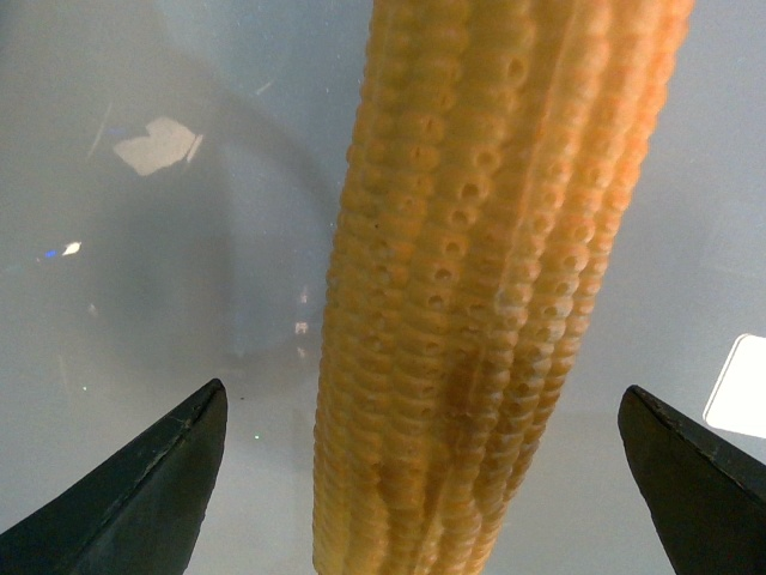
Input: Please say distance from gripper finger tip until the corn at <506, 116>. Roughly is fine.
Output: 0.06 meters
